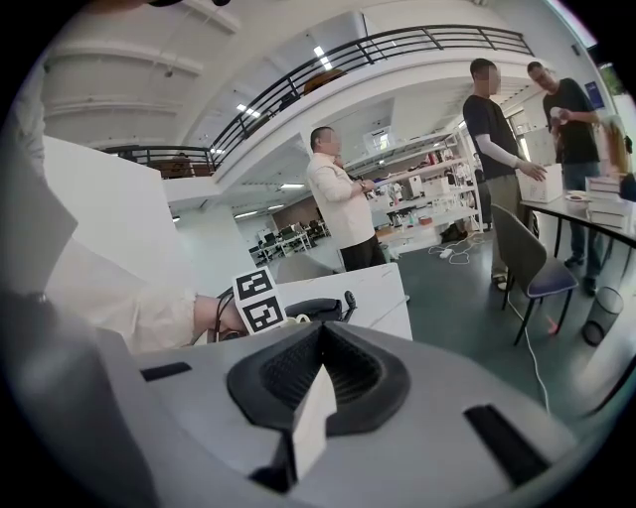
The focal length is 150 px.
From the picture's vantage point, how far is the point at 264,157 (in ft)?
7.64

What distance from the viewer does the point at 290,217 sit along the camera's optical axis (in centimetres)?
626.4

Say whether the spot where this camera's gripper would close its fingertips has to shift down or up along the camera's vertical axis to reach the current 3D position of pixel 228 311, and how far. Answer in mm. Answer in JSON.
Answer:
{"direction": "down", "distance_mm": 43}

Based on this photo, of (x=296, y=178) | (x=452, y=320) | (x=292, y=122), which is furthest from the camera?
(x=296, y=178)

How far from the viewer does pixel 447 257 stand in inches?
63.36

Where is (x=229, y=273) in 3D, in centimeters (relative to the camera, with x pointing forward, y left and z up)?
(389.9, 271.7, -64.9)

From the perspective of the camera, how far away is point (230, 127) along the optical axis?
241.8 centimetres

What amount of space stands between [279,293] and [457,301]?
1.44 metres

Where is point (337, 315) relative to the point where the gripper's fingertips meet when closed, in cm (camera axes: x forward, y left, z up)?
(27.7, -4.5, -12.0)

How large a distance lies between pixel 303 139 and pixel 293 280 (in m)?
2.14

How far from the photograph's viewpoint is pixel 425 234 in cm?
284.7

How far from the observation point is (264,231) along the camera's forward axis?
546.6cm

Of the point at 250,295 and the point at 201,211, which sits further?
the point at 201,211

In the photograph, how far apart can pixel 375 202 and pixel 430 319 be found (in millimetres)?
1660

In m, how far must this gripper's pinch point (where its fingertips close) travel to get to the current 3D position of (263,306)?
0.13

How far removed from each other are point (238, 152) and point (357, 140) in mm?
2882

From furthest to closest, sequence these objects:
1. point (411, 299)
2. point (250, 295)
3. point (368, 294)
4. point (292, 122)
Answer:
point (292, 122)
point (411, 299)
point (368, 294)
point (250, 295)

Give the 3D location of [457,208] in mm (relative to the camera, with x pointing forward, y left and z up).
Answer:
(1970, -2259, 710)

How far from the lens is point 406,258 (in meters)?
2.06

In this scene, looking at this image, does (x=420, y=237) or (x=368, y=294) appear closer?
(x=368, y=294)

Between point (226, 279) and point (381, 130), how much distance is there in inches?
189.67

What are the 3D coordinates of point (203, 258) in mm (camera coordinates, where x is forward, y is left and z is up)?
(3347, 3167, -199)

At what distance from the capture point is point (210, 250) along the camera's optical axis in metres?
3.56

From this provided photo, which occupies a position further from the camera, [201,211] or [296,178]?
[296,178]

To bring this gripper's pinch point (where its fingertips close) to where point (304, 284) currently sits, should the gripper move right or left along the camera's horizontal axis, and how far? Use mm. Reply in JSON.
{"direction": "left", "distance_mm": 83}

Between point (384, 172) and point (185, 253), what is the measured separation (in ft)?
24.15

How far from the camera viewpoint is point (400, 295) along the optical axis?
393mm
